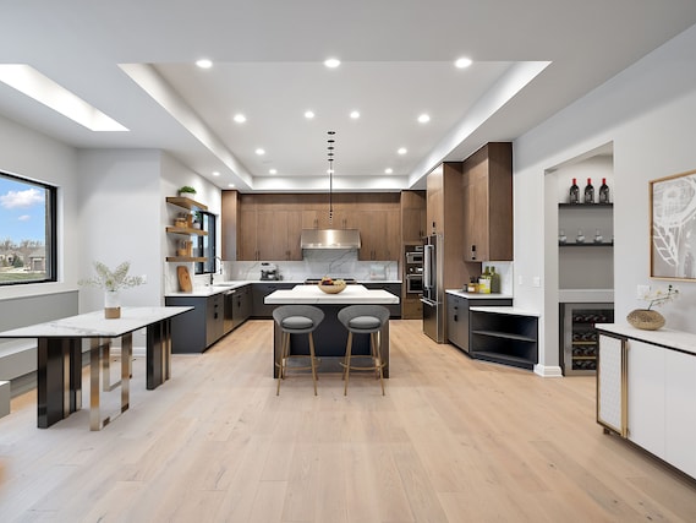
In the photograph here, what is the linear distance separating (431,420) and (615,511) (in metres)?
1.35

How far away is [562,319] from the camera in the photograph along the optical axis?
4.56 m

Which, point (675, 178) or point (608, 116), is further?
point (608, 116)

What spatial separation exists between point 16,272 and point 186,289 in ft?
6.51

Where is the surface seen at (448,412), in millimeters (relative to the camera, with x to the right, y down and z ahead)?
(850, 1283, 3469)

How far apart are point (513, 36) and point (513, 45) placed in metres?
0.13

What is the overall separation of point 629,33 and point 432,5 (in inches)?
54.9

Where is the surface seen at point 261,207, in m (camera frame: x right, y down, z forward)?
(-1.91, -1.17, 8.71)

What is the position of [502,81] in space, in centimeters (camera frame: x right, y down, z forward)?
(148, -173, 393)

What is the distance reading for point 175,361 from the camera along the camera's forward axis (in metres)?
5.01

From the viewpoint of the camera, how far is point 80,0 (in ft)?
7.26

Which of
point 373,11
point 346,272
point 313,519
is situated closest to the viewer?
point 313,519

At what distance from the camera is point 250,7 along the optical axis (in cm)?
234

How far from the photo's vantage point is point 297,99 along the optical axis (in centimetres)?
439

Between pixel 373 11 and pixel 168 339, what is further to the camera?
pixel 168 339

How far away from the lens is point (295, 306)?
4.05 meters

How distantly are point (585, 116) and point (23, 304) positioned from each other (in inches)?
233

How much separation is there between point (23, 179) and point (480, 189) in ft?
18.1

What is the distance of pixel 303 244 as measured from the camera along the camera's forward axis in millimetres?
8507

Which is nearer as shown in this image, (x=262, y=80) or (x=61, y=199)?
(x=262, y=80)

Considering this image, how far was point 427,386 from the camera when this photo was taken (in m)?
4.16

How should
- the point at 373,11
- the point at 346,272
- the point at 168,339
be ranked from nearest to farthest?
the point at 373,11, the point at 168,339, the point at 346,272

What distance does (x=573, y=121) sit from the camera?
13.1ft
